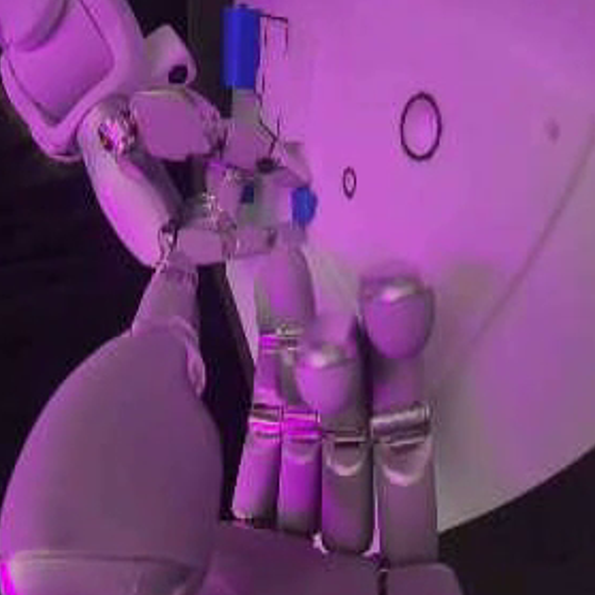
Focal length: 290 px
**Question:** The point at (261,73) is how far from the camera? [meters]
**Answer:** 0.208m.

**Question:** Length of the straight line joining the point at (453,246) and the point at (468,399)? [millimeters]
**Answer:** 49mm.

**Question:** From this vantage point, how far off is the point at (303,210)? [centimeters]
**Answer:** 19.5cm.

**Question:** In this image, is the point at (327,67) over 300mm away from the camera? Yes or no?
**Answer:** No.

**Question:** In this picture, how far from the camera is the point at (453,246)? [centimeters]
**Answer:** 10.4cm.

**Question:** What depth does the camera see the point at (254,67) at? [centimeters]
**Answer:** 22.3cm.

